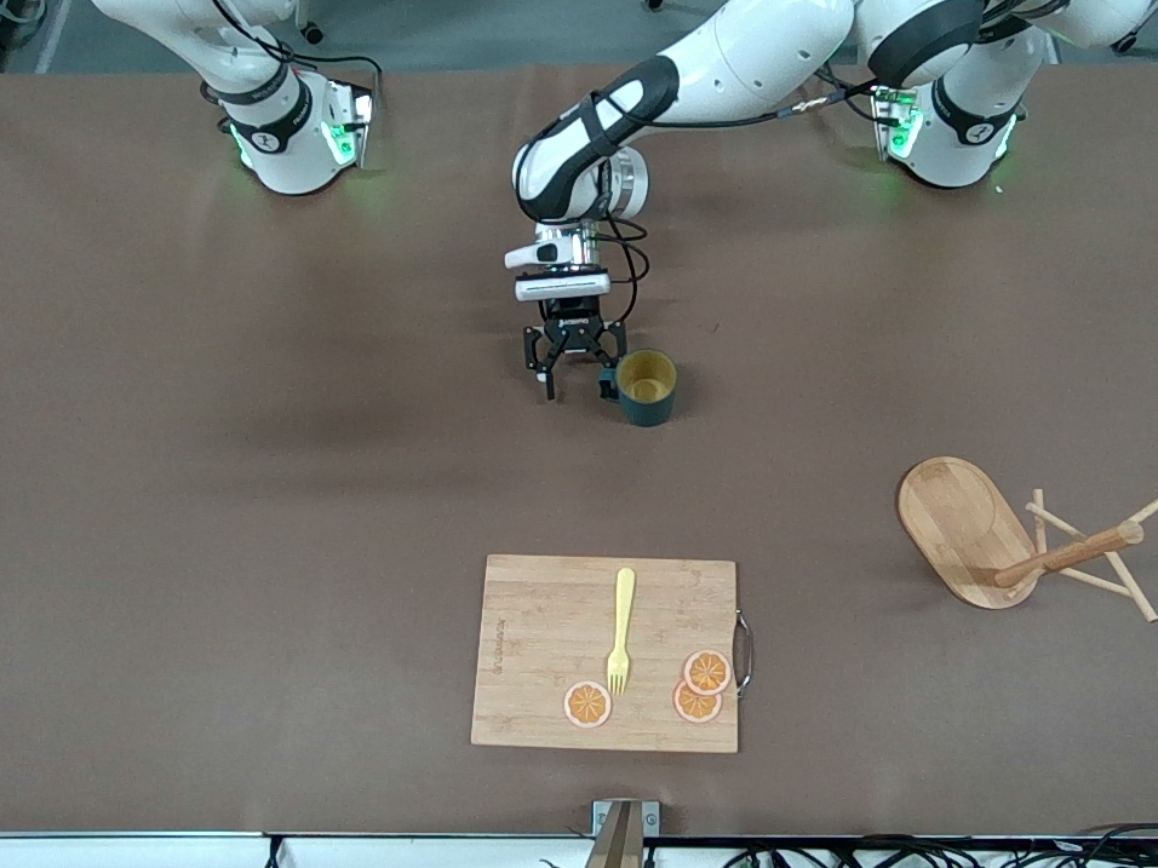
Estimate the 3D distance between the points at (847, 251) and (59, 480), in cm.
119.9
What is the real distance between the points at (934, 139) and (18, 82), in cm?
153.3
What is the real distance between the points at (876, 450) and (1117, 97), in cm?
78.4
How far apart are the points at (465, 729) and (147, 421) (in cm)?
64.6
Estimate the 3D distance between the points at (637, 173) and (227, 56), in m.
0.573
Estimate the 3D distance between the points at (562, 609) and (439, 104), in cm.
87.9
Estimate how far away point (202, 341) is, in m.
1.199
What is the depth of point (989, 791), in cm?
96.4
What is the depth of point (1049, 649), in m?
1.021
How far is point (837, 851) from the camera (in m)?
0.953
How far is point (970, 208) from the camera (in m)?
1.257
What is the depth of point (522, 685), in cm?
100.4
